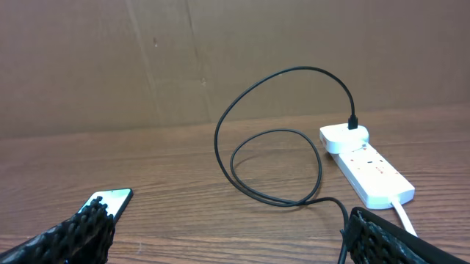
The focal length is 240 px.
The forward offset of the phone from the gripper's fingertips along the approach axis is 24.4 cm.
The sideways correction needed to align the end effector with the phone is 19.8 cm left.
